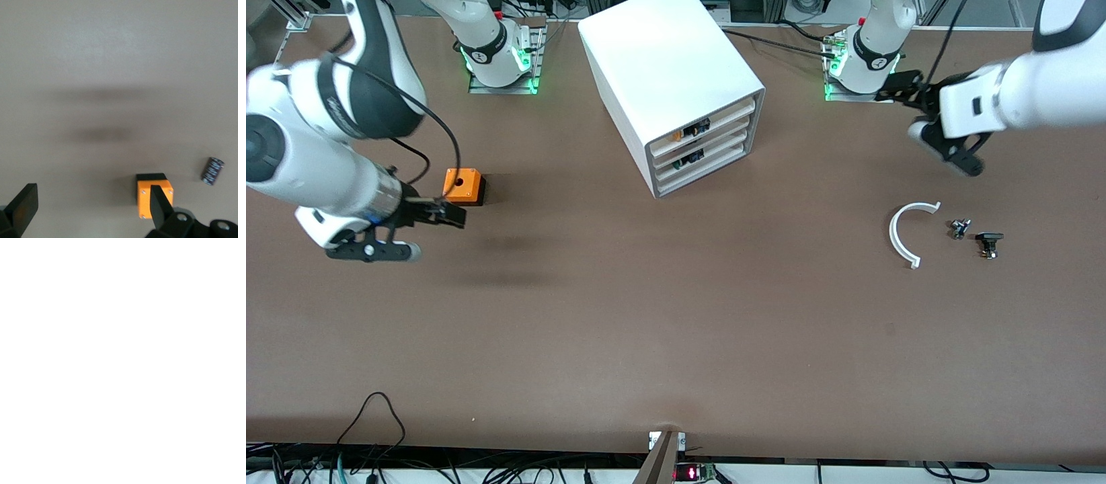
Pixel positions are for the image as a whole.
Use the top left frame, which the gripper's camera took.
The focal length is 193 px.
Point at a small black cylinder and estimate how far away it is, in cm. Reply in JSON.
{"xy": [212, 171], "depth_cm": 45.1}
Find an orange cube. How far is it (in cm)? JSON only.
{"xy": [145, 198], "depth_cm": 42.6}
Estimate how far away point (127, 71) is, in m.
0.41
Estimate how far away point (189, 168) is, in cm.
47.2
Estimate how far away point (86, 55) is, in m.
0.40
